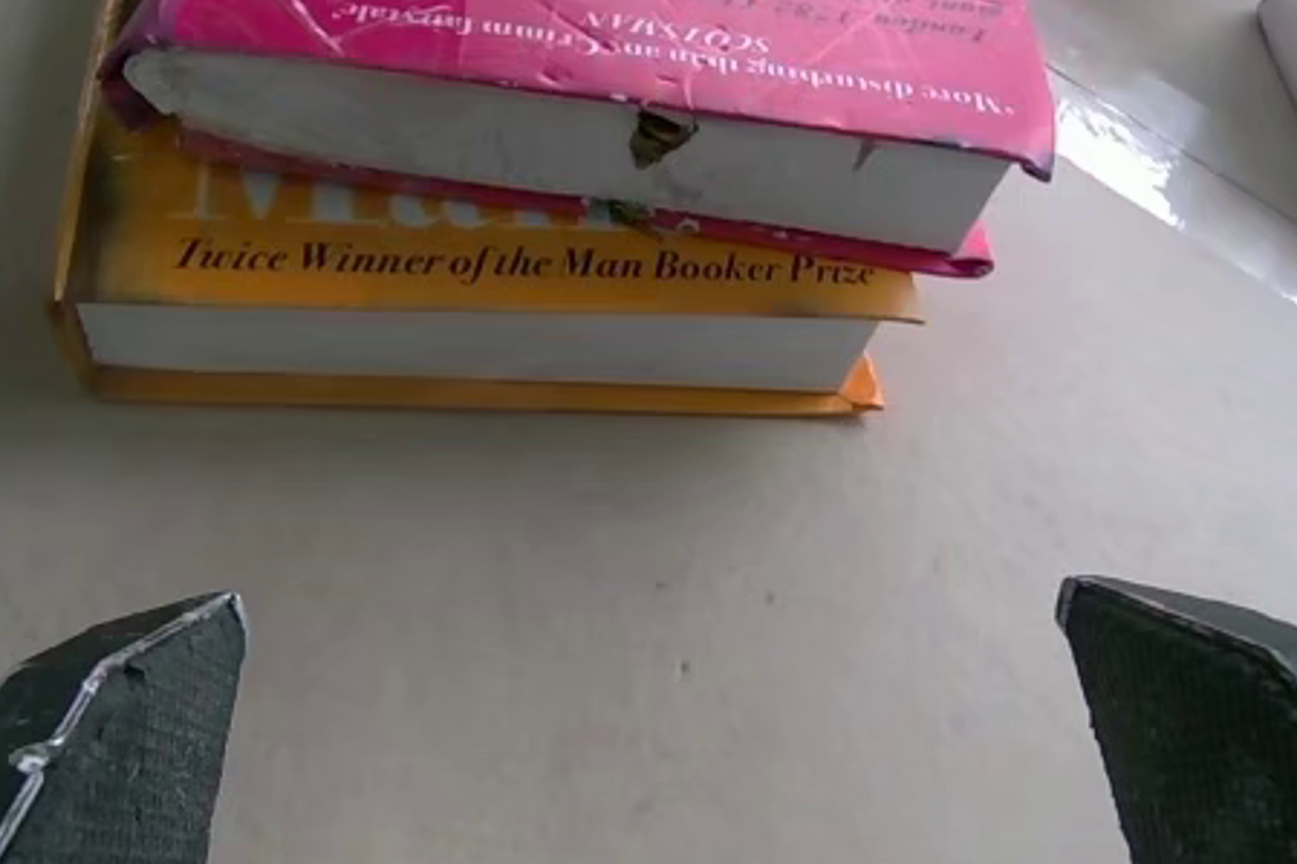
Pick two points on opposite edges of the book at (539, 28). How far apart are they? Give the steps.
Real size ≈ 14.9 cm
Edge pixels: (128, 28), (1032, 28)
Apparent size = 1032 − 128 = 904 px
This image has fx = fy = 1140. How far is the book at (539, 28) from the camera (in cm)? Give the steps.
Depth = focal length × real size / apparent size = 1140 × 14.9 / 904 = 18.8 cm
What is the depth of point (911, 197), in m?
0.187
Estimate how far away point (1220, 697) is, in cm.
7.8
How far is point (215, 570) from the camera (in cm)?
17.6
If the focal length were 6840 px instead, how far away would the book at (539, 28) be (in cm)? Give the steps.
Depth = focal length × real size / apparent size = 6840 × 14.9 / 904 = 112.7 cm
